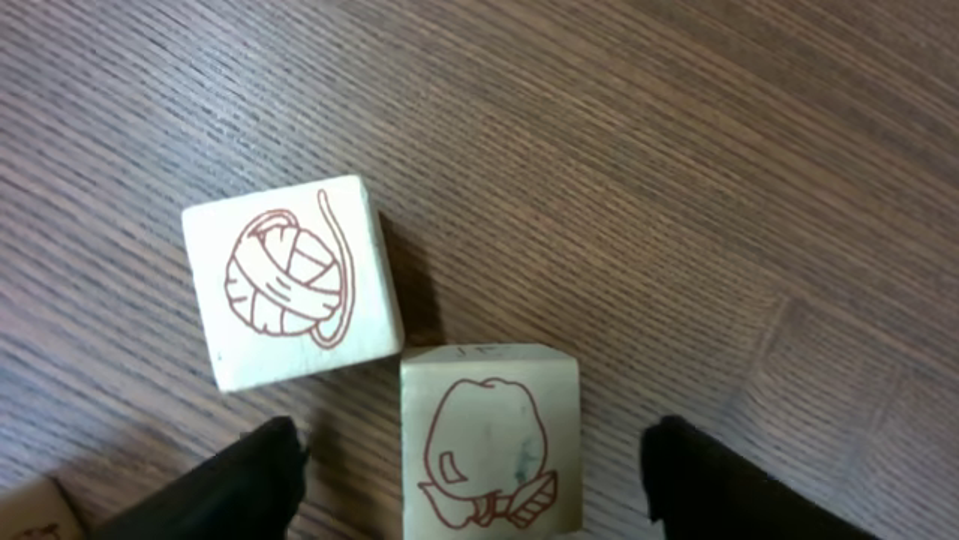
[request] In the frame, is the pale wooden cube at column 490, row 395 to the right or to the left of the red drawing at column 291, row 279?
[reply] right
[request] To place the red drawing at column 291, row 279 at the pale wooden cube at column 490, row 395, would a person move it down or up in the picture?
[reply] down
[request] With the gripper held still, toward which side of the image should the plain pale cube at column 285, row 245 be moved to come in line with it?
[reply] right
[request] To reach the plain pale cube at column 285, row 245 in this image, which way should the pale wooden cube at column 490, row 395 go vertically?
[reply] up
